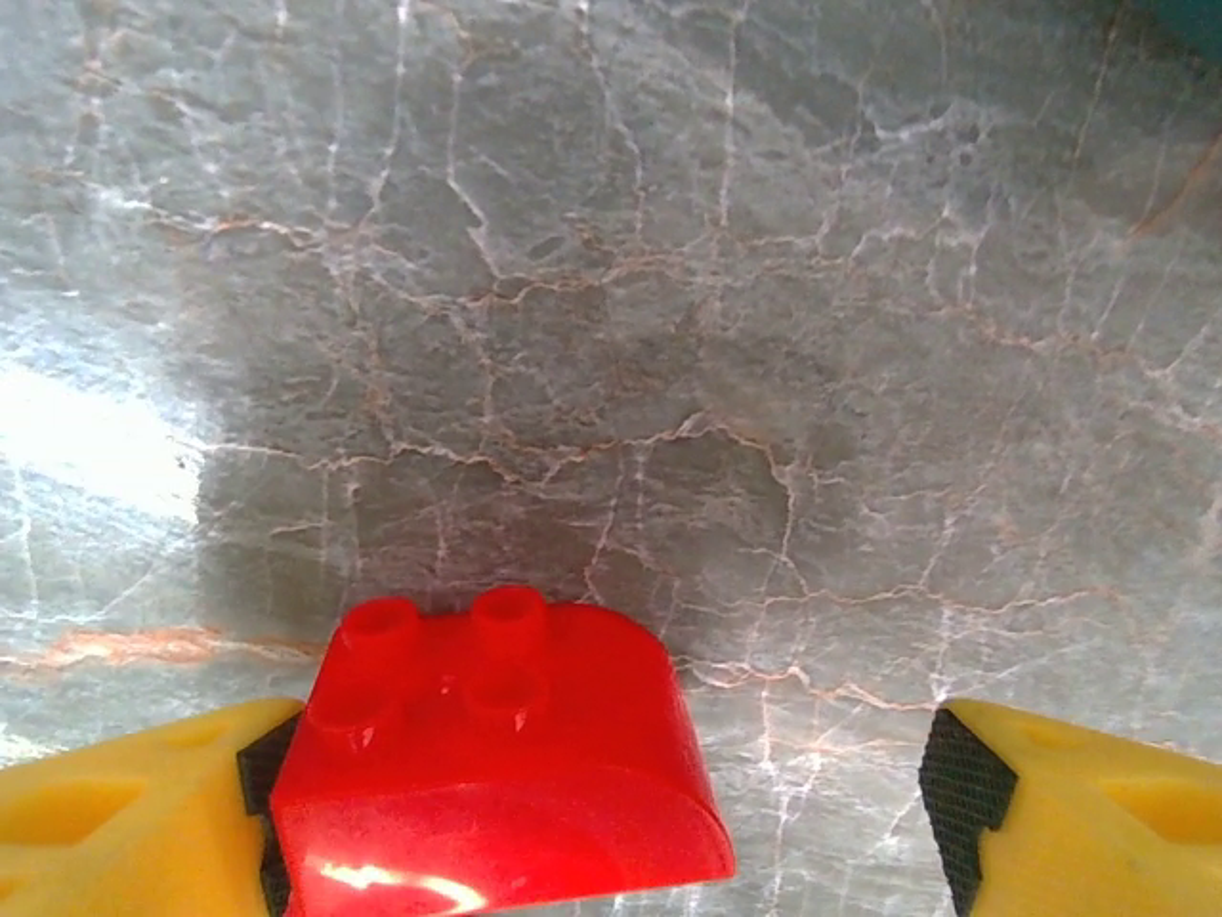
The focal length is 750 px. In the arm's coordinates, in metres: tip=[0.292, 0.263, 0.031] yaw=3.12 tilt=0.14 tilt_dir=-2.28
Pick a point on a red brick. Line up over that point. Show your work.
Red brick: pixel (487, 753)
Where the gripper would land: (621, 733)
Gap right in the picture: about -0.015 m
Gap up in the picture: about 0.008 m (measured parallel to the ground, though from here the point appears below the landing spot)
Picture right, in the arm's axes = (cos(yaw), sin(yaw)) = (cos(3.12), sin(3.12)) = (-1.000, 0.022)
Picture up, in the arm's axes = (-sin(yaw), cos(yaw)) = (-0.022, -1.000)
Move = gap right * picture right + gap up * picture up = -0.015 * (-1.000, 0.022) + 0.008 * (-0.022, -1.000) = (0.015, -0.008) m
New position = tip + move = (0.292, 0.263) + (0.015, -0.008) = (0.307, 0.255) m
Distance to move = sqrt(0.015^2 + (-0.008)^2) = 0.017 m
Already lined up (within 0.02 m)? 0.017 < 0.02, so yes
